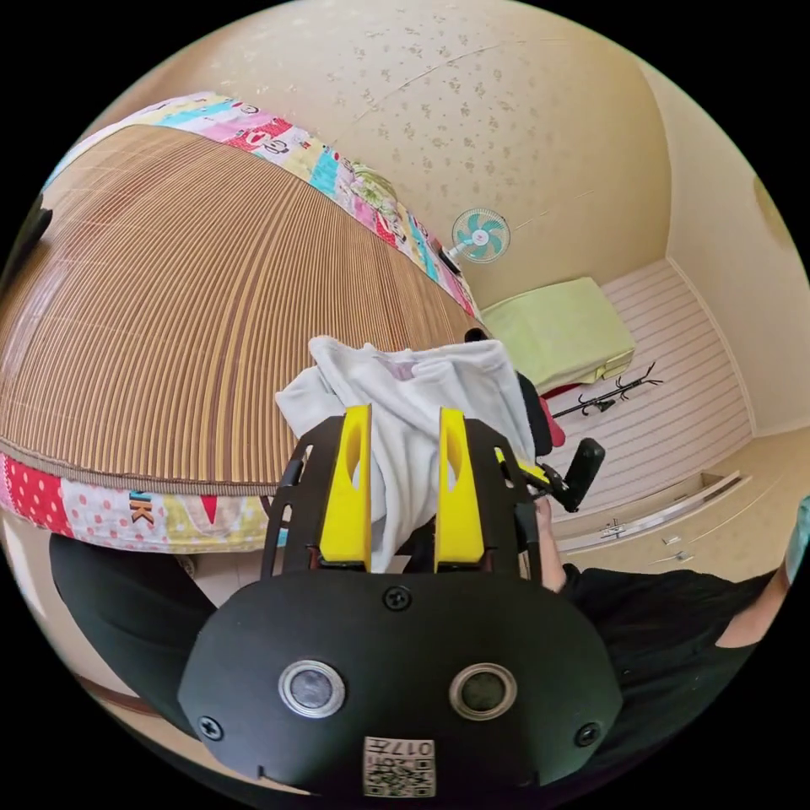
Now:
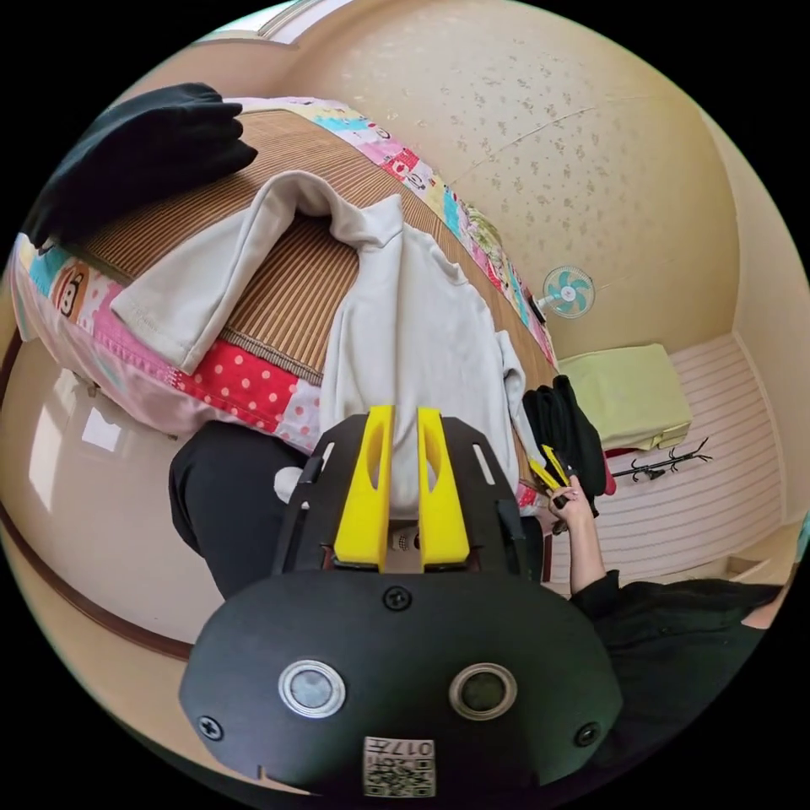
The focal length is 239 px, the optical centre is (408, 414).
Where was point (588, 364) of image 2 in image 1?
[514, 308]
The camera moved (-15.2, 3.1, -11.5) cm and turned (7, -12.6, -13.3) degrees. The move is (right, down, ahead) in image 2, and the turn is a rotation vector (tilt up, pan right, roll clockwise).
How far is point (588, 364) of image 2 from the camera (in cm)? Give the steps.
In image 1: (514, 308)
Lens distortion: too large to triangulate
Estimated depth ≈ 193.1 cm
